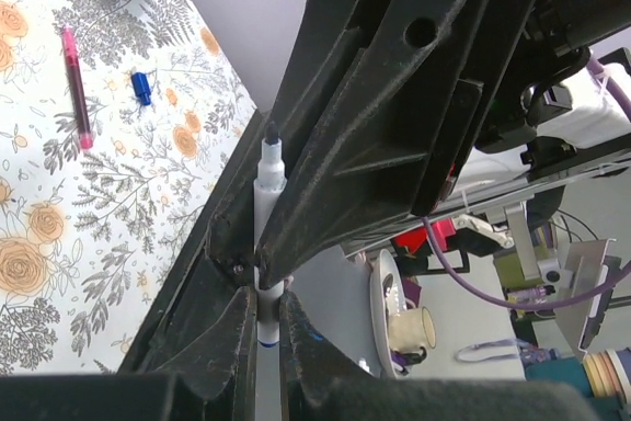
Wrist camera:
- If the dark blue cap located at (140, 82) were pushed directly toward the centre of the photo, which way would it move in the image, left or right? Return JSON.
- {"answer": "right"}
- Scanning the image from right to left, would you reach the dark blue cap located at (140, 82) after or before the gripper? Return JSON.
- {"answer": "after"}
